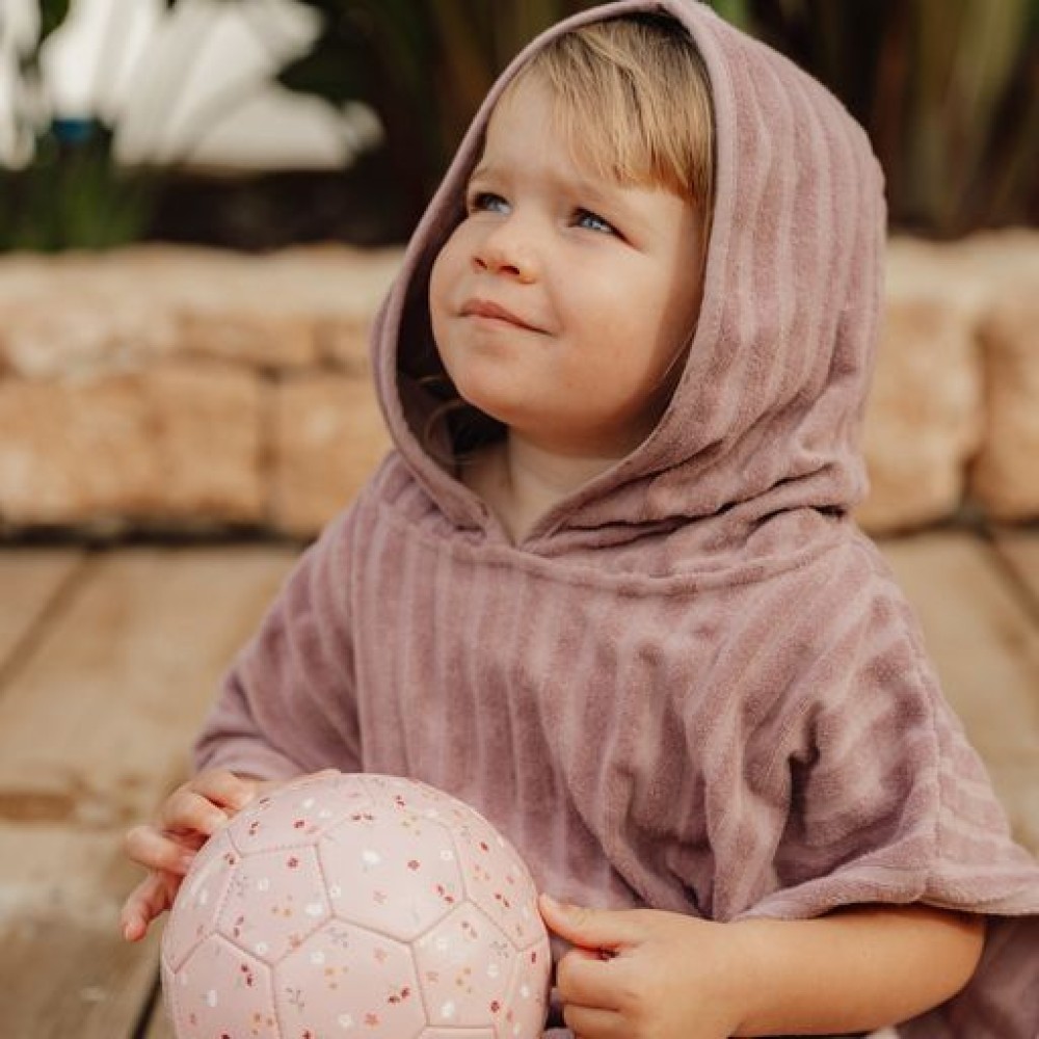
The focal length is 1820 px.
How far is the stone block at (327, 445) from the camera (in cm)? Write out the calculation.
Opposite edges: (315, 374), (315, 534)
Real size ≈ 28.8 cm
Size in the image = 534 − 374 = 160 px
Distance from the camera = focal length × real size / size in the image = 1820 × 28.8 / 160 = 327.6 cm
